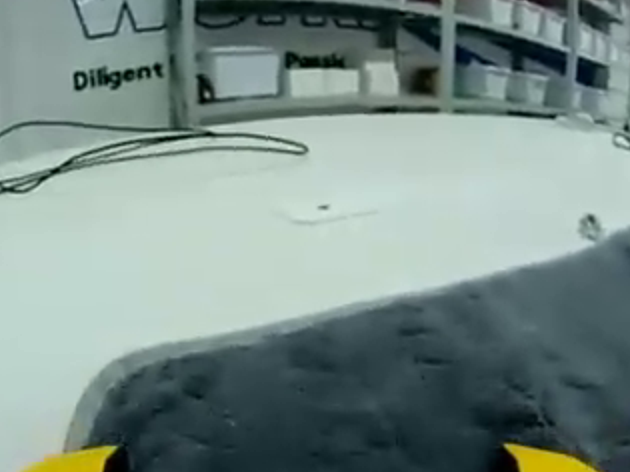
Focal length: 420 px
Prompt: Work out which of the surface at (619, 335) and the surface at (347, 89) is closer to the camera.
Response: The surface at (619, 335).

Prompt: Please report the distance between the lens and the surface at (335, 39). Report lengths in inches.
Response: 104.7 inches.

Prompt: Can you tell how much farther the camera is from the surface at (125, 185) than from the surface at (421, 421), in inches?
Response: 11.9 inches.

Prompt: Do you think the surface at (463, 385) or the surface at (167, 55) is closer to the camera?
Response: The surface at (463, 385).

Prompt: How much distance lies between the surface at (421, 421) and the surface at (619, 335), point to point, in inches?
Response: 4.7 inches.

